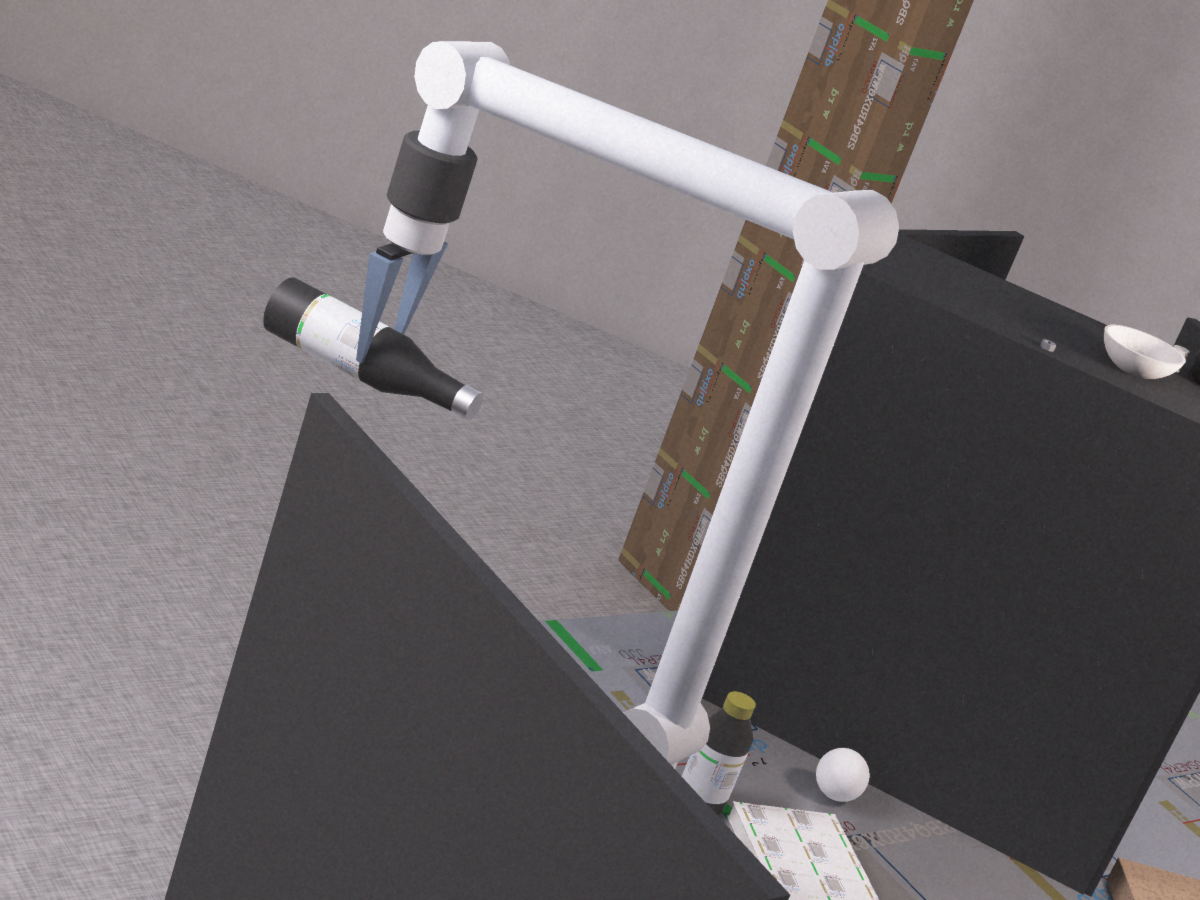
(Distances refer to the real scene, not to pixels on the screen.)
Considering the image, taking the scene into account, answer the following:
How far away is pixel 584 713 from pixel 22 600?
1.95 metres

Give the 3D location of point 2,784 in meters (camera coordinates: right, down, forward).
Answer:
(-0.861, 0.482, 2.889)

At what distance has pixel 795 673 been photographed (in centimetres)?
220.2

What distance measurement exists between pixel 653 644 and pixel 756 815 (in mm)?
336

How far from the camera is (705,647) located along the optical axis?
1762mm

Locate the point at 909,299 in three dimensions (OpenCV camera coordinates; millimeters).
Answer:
(314, -153, 2036)

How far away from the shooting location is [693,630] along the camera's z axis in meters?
1.76

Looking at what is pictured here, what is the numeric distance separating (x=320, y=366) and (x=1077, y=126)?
187.1 cm

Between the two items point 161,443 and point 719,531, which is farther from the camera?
point 161,443

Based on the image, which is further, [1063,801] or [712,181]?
[1063,801]

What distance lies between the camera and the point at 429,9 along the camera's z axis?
512.8cm

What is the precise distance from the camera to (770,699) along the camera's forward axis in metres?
2.22

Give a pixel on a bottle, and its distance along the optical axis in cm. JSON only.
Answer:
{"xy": [383, 358], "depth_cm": 193.0}

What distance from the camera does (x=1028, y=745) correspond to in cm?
212.1

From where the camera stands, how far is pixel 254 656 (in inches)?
80.44

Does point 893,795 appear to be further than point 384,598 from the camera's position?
Yes

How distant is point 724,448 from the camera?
386.9 cm

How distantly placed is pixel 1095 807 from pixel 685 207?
3163 millimetres
